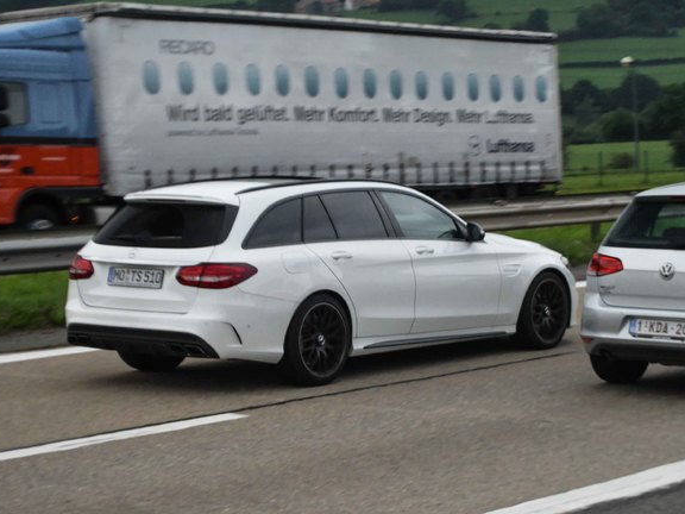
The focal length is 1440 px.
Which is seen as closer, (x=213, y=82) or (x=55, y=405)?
(x=55, y=405)

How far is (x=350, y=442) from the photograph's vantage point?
7.80 m

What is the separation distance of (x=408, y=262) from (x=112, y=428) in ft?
9.84

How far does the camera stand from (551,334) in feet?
38.0

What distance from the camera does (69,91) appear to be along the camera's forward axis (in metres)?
23.0

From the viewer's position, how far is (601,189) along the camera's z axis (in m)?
50.0

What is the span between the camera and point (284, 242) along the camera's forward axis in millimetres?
9679

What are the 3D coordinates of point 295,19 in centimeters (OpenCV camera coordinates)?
(-89, -450, 2726)

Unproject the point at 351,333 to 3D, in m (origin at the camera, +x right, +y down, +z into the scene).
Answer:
(0.06, 0.53, 9.93)

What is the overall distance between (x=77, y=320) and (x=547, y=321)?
3.91 metres

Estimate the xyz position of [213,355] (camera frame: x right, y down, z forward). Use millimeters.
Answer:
(-823, 626, 9179)

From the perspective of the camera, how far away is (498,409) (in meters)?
8.80

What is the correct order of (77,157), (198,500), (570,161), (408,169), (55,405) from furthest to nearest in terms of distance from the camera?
(570,161), (408,169), (77,157), (55,405), (198,500)

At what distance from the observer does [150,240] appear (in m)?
9.60

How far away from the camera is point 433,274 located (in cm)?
1063

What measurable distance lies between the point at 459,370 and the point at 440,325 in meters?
0.41

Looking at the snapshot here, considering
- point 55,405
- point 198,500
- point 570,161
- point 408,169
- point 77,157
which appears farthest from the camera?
point 570,161

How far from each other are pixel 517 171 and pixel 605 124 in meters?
46.7

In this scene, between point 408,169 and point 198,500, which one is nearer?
point 198,500

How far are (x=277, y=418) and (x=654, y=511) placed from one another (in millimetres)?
2901

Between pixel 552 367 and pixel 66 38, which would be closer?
pixel 552 367

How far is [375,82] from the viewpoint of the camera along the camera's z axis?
29.0m

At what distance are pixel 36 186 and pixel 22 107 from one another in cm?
122
